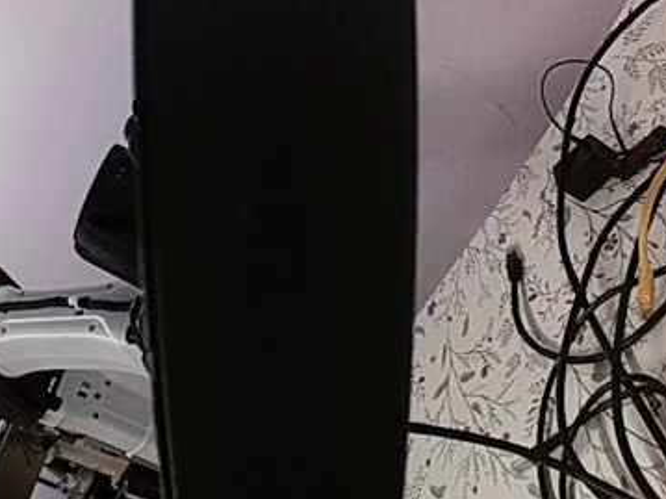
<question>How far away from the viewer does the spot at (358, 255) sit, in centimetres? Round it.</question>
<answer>approximately 6 centimetres</answer>
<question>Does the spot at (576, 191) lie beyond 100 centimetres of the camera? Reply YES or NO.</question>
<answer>NO</answer>
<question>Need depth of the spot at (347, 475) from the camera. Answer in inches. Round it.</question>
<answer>approximately 3 inches</answer>
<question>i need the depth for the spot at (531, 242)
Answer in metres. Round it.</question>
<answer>approximately 0.58 metres</answer>
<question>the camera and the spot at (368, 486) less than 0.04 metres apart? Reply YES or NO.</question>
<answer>NO</answer>
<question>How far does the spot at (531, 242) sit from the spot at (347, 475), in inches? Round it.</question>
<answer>approximately 21 inches</answer>
